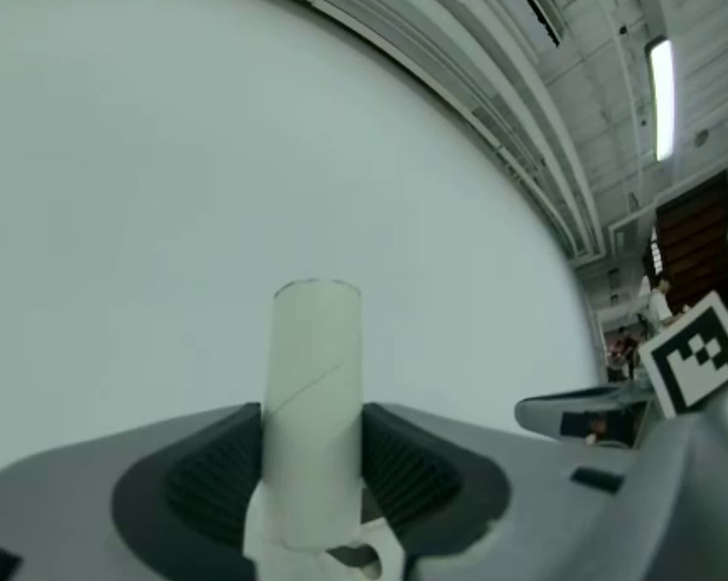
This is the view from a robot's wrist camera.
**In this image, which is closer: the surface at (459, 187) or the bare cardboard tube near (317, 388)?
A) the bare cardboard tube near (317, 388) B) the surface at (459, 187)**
A

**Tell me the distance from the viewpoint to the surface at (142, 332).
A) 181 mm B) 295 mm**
A

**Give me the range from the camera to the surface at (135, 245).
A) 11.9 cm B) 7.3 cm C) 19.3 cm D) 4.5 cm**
C

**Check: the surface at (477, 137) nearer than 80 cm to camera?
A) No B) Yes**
A

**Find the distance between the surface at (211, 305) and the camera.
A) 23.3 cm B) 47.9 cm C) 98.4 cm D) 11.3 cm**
A

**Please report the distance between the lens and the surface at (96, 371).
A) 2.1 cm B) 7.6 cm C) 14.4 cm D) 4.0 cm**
C

